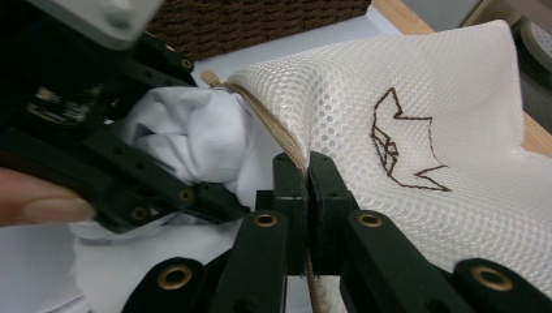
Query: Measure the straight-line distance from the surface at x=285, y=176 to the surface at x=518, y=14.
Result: 1870 mm
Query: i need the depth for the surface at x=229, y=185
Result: 136 mm
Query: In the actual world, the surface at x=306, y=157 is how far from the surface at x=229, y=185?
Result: 53 mm
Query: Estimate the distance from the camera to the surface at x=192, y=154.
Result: 130 mm
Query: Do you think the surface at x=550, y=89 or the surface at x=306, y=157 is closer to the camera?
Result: the surface at x=306, y=157
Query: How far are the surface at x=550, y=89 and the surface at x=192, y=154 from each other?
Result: 1807 mm
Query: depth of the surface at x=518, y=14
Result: 1366 mm
